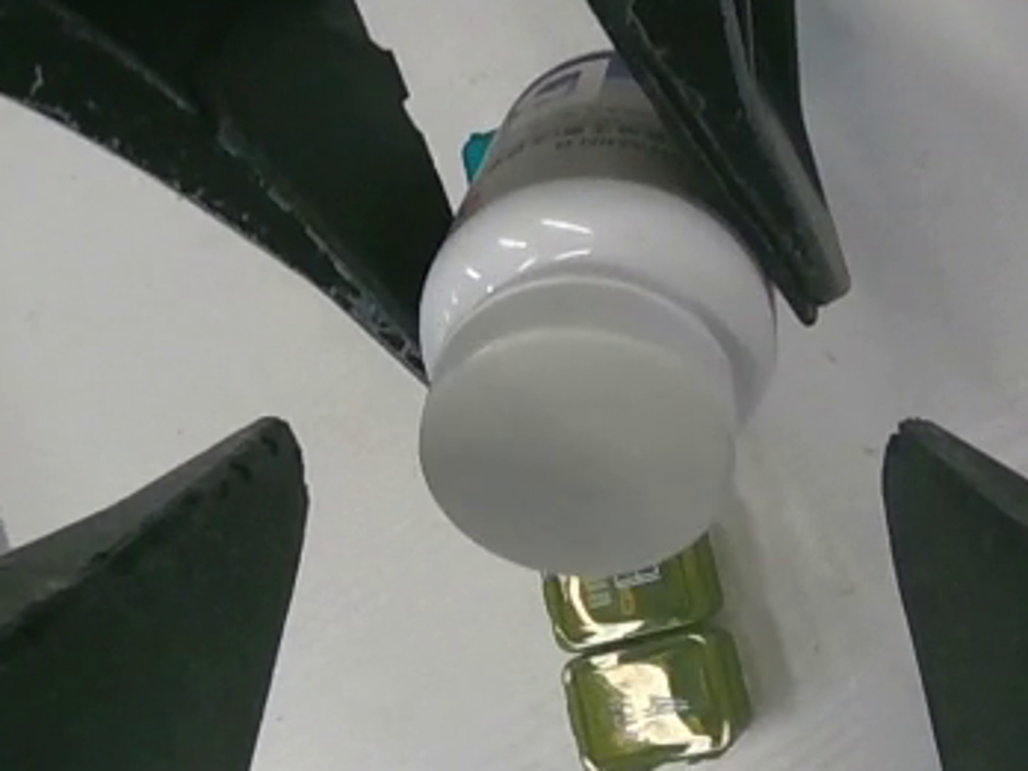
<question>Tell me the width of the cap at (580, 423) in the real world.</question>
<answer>around 3.7 cm</answer>
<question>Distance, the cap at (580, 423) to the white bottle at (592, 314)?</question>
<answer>around 1.3 cm</answer>
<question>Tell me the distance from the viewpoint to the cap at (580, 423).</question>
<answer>around 13.5 cm</answer>
